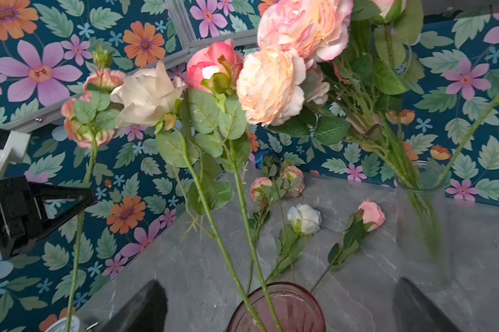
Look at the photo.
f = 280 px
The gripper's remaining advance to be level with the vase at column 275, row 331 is 4.3 in.
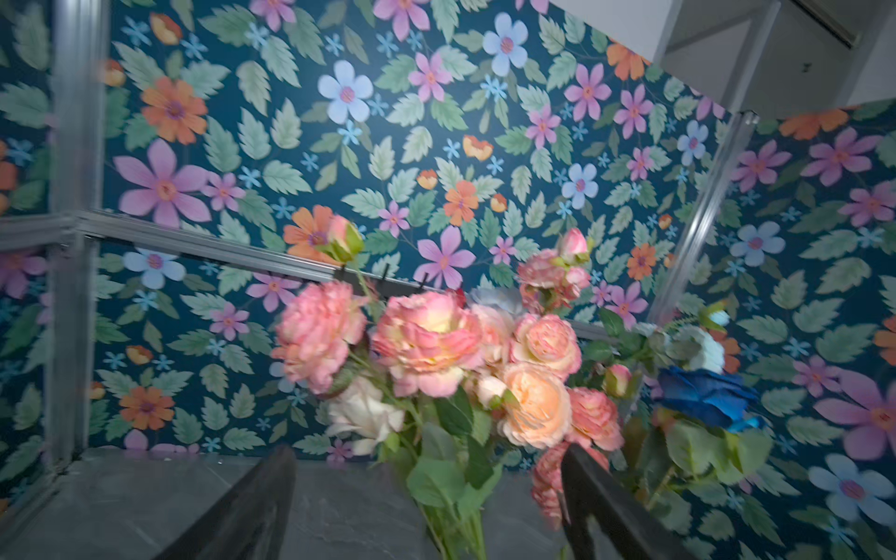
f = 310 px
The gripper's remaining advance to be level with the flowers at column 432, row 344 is 3.5 in.
